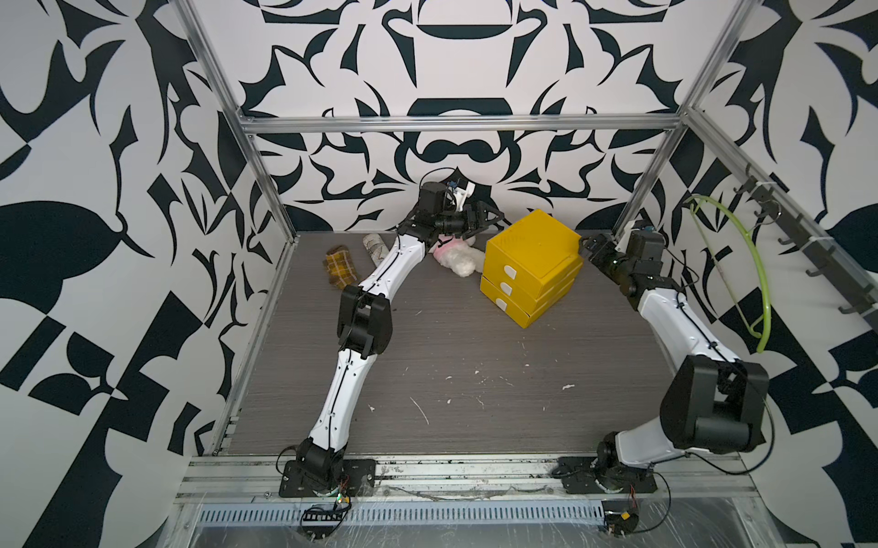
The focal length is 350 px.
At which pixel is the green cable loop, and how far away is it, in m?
(764, 334), 0.675 m
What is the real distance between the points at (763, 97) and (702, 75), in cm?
17.6
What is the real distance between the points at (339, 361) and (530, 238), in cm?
56.4
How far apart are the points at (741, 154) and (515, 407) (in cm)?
76.8
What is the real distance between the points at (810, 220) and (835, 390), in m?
0.297
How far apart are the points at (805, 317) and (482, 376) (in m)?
0.677
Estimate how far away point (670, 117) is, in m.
0.943
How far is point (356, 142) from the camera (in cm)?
100.0
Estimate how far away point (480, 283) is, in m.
1.049
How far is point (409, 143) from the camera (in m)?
1.015
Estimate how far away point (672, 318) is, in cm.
54.6
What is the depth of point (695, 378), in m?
0.446
